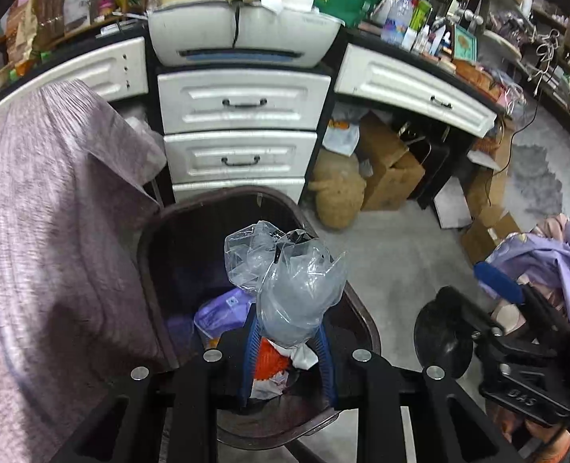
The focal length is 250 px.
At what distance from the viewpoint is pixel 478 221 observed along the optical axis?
1.002 m

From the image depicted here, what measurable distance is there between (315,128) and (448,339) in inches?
36.71

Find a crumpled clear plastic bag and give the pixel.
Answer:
[287, 282]

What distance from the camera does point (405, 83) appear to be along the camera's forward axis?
22.23 inches

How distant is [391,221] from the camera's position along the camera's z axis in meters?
1.106

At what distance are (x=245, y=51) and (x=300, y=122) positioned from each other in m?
0.265

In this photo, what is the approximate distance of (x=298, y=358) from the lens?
377mm

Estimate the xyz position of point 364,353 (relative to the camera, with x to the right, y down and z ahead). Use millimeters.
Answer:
(28, 43, 76)

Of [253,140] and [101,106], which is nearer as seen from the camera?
[101,106]

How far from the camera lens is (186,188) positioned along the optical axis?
0.713 meters

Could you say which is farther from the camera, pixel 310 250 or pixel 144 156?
pixel 144 156

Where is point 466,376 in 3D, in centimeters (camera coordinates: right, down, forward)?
(76.8, 59.2, 67.7)

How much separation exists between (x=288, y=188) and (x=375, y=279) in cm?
47.9

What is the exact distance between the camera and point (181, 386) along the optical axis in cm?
5.8

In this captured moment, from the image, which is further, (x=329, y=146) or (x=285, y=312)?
(x=329, y=146)

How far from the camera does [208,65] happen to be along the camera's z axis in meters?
0.449

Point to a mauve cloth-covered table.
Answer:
(48, 219)

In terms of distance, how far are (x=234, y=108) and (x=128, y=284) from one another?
0.535 metres

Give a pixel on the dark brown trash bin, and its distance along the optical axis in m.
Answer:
(155, 235), 0.271 m

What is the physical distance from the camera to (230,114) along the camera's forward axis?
22.54 inches
